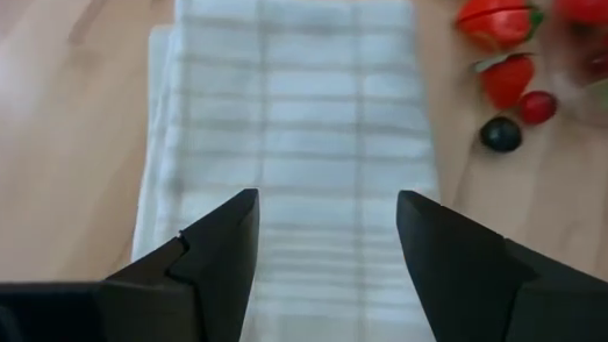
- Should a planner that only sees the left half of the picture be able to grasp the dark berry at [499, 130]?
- No.
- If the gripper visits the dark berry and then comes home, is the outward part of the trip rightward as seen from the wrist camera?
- Yes.
